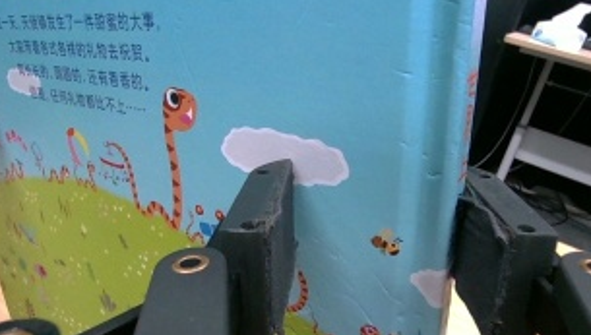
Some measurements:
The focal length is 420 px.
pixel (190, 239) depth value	138 mm.
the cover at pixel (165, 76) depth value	118 mm.
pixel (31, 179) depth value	205 mm.
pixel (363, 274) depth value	92 mm.
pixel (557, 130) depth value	1674 mm.
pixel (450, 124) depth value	77 mm.
